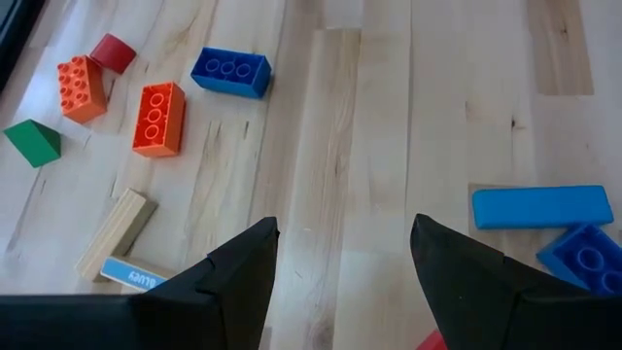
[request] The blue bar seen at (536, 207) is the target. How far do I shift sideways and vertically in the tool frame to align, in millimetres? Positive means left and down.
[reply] (-133, 31)
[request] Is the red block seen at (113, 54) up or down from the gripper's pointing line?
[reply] up
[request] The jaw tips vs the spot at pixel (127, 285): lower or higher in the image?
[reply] higher
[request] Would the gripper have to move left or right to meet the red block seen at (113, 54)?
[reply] left
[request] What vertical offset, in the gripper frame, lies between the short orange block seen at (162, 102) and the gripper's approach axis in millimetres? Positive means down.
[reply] -23
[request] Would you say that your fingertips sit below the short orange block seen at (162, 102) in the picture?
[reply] yes
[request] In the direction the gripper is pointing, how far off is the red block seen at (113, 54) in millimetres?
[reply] 246
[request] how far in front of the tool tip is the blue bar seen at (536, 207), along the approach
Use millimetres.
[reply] 86
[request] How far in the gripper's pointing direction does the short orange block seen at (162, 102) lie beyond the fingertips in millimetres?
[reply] 187
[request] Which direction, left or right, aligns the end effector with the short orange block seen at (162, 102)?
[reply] left
